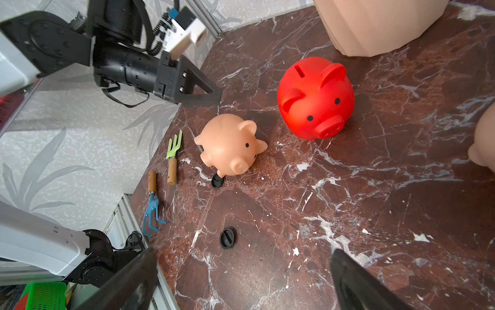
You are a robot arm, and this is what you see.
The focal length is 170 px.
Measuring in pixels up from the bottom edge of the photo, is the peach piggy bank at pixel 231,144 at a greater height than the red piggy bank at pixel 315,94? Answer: no
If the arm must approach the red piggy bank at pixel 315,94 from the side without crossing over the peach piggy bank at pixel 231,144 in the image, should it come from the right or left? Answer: right
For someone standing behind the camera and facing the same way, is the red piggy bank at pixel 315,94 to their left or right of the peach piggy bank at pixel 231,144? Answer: right
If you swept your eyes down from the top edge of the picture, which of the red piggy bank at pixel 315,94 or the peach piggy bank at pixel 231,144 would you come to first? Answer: the red piggy bank
